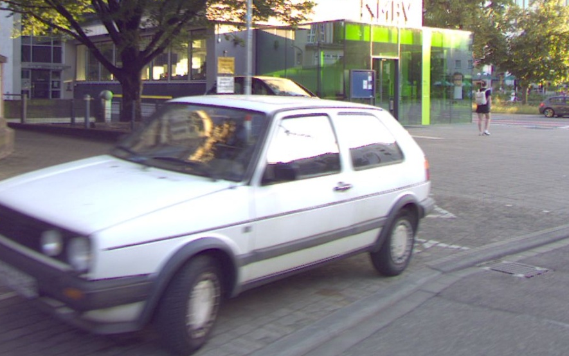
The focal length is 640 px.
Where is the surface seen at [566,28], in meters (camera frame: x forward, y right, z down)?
(57.06, 23.06, -12.23)

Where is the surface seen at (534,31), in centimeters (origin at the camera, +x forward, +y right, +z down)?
(5675, 2052, -1199)

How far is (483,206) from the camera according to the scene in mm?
8862

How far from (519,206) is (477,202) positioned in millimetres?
480

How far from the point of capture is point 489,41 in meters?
60.2

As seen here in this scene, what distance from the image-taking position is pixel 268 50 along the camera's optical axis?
1075 inches

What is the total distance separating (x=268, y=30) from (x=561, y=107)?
88.7 ft

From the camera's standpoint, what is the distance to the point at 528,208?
8.92 metres

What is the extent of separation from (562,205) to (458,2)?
57.9 m

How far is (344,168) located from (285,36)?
71.7 feet

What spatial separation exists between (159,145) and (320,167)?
4.08ft

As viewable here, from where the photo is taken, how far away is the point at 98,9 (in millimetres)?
15508

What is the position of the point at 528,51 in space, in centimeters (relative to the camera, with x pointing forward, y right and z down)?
(5938, 2092, -1085)

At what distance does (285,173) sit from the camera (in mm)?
5166

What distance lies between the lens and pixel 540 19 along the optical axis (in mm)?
58956

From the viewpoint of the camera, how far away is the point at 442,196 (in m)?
9.38

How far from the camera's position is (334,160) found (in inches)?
198

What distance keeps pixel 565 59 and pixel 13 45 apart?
46.9m
